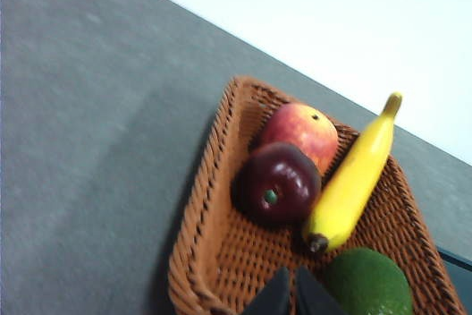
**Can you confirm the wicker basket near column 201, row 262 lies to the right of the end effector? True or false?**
False.

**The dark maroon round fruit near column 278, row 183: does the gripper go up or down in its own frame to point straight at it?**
Down.

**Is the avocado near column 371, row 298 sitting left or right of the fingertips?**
Right.

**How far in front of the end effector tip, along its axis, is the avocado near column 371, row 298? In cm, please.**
Around 9.7 cm.

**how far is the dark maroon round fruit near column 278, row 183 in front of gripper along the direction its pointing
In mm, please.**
Around 165 mm.

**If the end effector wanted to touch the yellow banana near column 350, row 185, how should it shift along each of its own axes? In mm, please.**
Right by 49 mm, down by 54 mm, forward by 218 mm.

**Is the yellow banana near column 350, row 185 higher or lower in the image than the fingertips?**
Higher.

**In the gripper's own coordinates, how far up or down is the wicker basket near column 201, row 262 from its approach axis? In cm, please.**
Down by 3.2 cm.

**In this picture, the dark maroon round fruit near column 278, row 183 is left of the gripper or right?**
Left.

